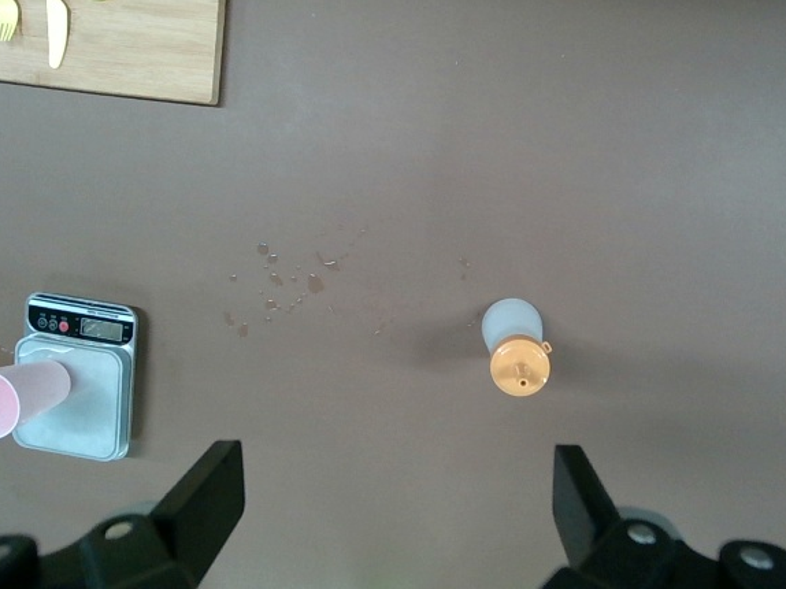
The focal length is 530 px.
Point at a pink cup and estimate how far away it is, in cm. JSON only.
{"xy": [30, 389], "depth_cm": 58.3}
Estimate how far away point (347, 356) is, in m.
0.654
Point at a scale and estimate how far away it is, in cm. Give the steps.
Pixel: (85, 334)
Edges: (67, 454), (80, 298)
Size in pixels = sqrt((80 - 67)**2 + (454 - 298)**2) = 157 px
True size ~ 19.8 cm
Depth = focal length * true size / size in pixels = 530 * 19.8 / 157 = 66.8 cm
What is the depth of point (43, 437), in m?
0.664
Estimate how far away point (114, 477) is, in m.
0.703
